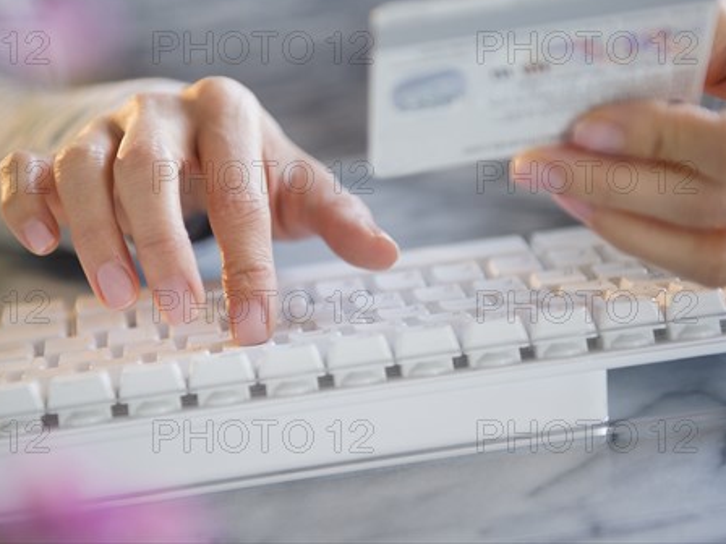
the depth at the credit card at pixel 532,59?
About 36.2 centimeters
